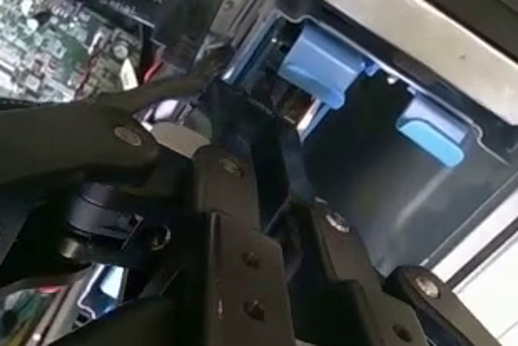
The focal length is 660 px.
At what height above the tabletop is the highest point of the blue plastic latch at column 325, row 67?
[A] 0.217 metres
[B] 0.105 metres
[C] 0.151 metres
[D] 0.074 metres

[C]

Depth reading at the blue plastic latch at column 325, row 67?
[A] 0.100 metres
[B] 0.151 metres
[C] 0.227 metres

[B]

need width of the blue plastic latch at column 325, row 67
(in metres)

0.016 metres.

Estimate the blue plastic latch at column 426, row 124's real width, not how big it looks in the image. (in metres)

0.011 metres.

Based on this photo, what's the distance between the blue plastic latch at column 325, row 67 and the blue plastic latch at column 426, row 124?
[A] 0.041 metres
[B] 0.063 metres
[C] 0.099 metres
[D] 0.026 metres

[D]

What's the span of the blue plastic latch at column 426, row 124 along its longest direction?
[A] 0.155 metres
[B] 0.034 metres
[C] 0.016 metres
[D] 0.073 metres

[C]

